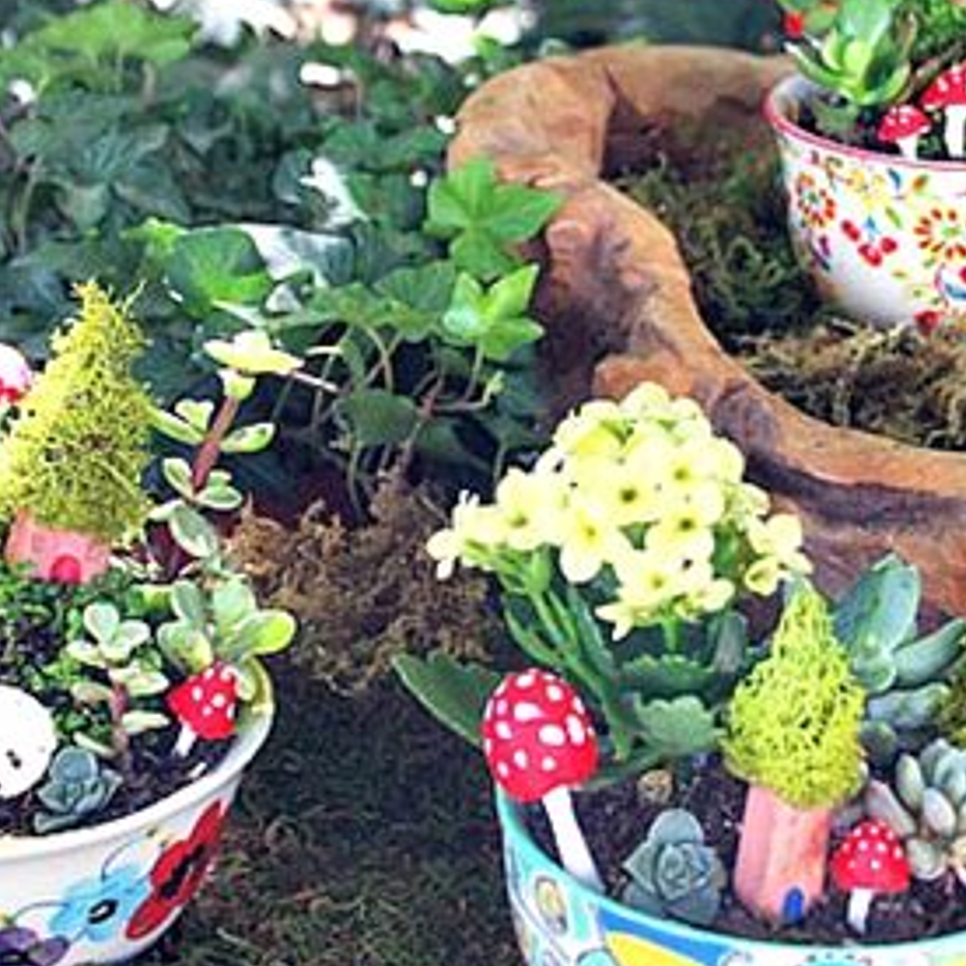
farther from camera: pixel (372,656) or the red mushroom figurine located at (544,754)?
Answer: pixel (372,656)
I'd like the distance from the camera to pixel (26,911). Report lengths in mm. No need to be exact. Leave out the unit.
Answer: 839
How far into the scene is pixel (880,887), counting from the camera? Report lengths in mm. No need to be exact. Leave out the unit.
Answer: 773
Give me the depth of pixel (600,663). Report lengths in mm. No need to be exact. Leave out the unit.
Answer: 809
